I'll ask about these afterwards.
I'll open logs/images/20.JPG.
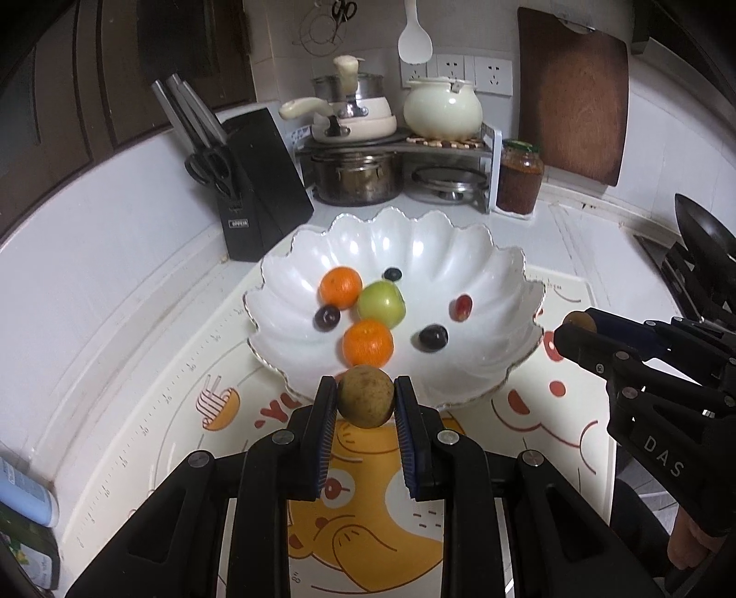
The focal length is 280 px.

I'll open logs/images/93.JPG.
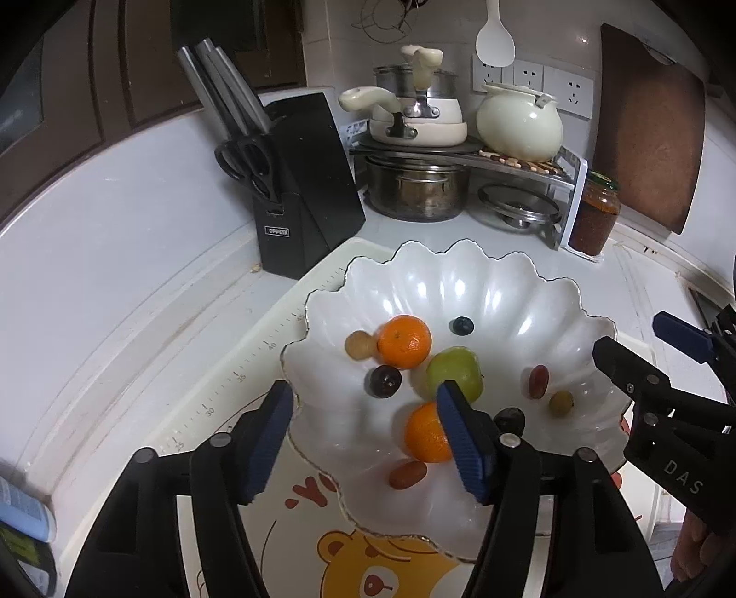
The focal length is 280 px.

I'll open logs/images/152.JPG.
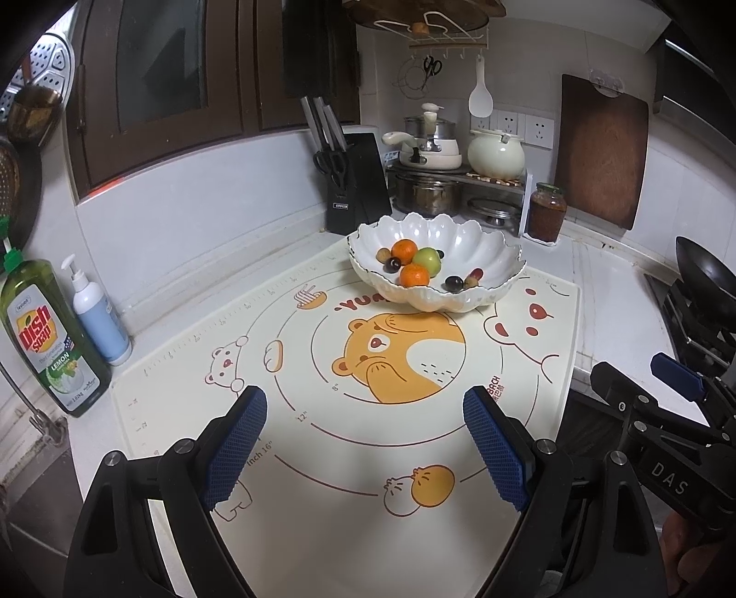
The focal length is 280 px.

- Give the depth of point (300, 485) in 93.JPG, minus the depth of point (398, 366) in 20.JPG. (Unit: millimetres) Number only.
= -68
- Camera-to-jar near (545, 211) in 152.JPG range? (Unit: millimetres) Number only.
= 562
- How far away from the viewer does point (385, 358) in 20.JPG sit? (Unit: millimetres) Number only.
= 245
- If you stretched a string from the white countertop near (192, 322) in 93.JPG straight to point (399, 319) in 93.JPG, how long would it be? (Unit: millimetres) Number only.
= 275
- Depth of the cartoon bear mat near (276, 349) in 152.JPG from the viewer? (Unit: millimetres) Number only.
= 349
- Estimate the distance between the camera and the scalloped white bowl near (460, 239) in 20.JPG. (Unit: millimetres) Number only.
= 332
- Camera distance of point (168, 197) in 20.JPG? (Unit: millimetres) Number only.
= 327
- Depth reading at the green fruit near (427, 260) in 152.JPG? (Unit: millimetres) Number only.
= 433
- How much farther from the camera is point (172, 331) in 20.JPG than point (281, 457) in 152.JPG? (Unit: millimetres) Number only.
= 98
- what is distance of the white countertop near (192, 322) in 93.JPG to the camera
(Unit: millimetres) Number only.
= 329
